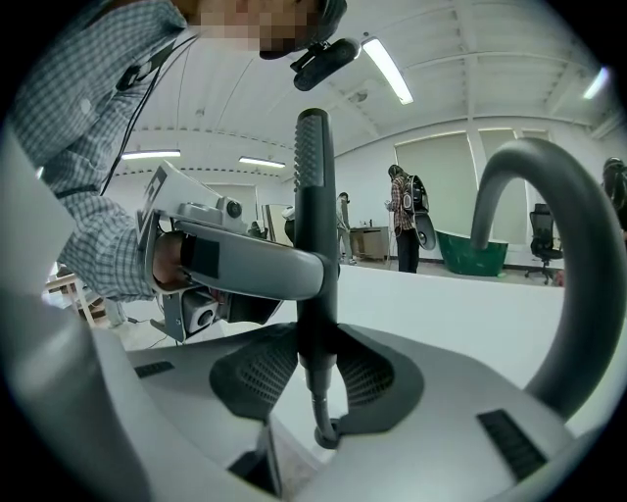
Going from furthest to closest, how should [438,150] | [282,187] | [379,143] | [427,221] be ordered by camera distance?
1. [282,187]
2. [379,143]
3. [438,150]
4. [427,221]

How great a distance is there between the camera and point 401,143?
2767mm

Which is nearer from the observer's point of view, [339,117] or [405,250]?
[405,250]

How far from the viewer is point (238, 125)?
91.00 inches

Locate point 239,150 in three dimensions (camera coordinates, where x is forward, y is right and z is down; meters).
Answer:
(3.269, -2.031, -2.611)

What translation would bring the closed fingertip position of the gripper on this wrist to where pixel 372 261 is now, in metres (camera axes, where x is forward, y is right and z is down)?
(3.367, 1.414, 0.273)

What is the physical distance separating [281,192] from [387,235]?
14.117 ft

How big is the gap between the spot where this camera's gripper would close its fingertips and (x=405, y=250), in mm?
2056

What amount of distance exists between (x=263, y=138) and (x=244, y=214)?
8.946ft

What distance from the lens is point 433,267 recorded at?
2474 mm

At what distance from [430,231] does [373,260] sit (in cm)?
206.3

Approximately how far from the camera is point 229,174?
440.5 cm

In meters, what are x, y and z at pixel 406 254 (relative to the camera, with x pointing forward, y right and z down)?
(1.780, 1.205, 0.085)

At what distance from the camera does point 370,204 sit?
12.105 feet

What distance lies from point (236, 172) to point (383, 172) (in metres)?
4.737

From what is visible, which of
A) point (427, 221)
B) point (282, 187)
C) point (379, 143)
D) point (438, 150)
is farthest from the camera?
point (282, 187)

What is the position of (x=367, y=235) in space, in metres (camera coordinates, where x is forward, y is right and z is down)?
(3.468, 1.277, -0.298)

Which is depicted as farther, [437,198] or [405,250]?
[437,198]

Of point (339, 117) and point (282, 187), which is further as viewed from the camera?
point (282, 187)

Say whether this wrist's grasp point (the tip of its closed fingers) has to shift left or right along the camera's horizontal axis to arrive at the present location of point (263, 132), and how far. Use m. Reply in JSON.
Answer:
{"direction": "left", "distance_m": 1.189}

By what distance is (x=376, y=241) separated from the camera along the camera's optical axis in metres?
3.352

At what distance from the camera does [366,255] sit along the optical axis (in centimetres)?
360.6

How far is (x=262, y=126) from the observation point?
2.555 m

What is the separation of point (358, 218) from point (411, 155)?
2.111m

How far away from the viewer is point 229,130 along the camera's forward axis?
241.5 cm

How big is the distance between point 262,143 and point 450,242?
4.562m
